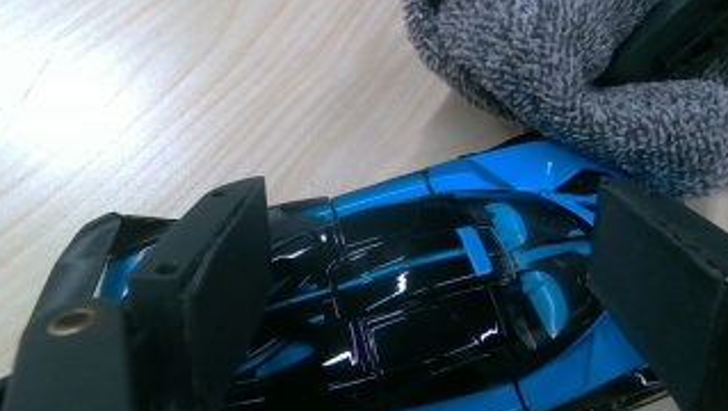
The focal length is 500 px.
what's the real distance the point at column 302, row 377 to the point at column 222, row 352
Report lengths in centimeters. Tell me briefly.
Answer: About 1.6cm.
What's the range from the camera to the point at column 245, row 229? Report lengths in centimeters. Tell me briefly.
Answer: Around 8.3cm.
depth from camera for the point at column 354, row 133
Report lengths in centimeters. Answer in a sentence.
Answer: I'd say 16.9cm.
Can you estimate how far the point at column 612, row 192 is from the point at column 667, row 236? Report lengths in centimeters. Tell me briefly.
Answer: Somewhere around 1.4cm.
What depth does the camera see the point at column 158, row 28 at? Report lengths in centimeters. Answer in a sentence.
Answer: It's roughly 21.2cm from the lens.
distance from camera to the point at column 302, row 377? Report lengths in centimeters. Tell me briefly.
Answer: 8.3cm, roughly.
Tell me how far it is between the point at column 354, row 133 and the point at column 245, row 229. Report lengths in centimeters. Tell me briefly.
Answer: Roughly 9.2cm in a straight line.
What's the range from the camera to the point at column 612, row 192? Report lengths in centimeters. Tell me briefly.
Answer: Roughly 8.2cm from the viewpoint.
